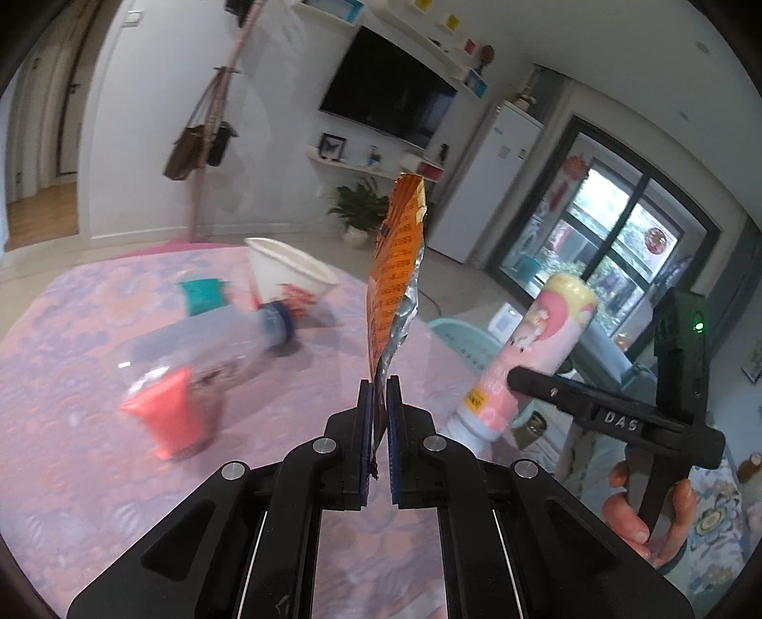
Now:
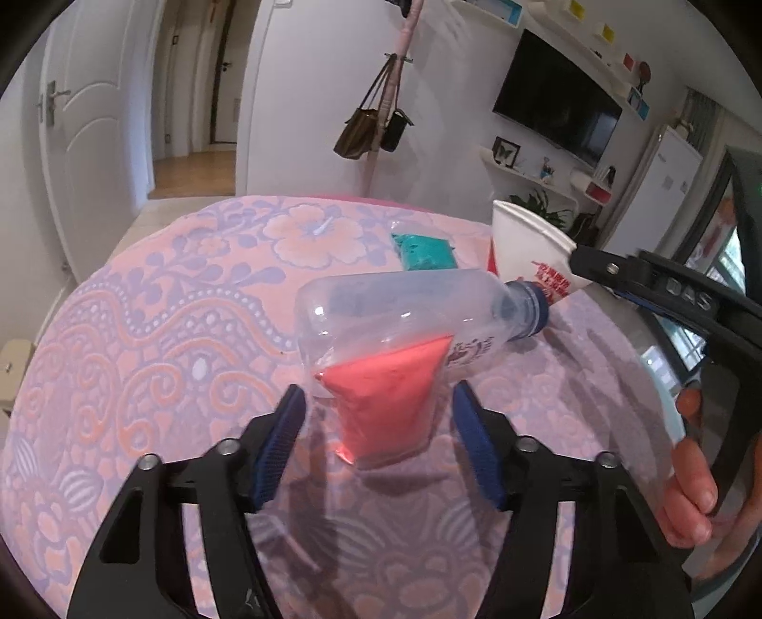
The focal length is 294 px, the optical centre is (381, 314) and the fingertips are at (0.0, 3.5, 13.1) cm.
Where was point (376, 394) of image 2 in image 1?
[154, 415]
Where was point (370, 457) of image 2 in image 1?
[177, 453]
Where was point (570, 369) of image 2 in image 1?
[337, 359]
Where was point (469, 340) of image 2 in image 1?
[214, 364]
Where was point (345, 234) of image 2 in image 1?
[148, 288]
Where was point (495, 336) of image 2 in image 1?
[244, 354]
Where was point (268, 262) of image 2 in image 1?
[99, 327]
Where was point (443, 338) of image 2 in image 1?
[183, 370]
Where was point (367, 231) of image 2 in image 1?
[164, 281]
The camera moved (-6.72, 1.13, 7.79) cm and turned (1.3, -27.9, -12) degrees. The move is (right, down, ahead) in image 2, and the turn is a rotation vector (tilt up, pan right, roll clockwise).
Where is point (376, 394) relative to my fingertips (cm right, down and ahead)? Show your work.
Same point in image 1: (154, 415)
Lens distortion: too large to triangulate
Estimated depth ≈ 9.9 cm
Right of the camera = (x − centre x) × depth ÷ focal length = (376 − 381) × 9.9 ÷ 294 = -0.2 cm
Down from the camera = (y − centre y) × depth ÷ focal length = (394 − 314) × 9.9 ÷ 294 = 2.7 cm
From the fingertips = (right, down, depth) − fingertips = (-0.2, 2.7, 9.9) − (0.0, 3.5, 13.1) = (-0.2, -0.8, -3.2) cm
Would closing now pinch that exact spot? maybe
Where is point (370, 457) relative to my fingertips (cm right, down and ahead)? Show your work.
Same point in image 1: (177, 453)
Lens distortion: too large to triangulate
Estimated depth ≈ 11.2 cm
Right of the camera ≈ -0.5 cm
Down from the camera ≈ 6.0 cm
From the fingertips = (right, down, depth) − fingertips = (-0.5, 6.0, 11.2) − (0.0, 3.5, 13.1) = (-0.5, 2.5, -1.9) cm
Would closing now pinch that exact spot? no
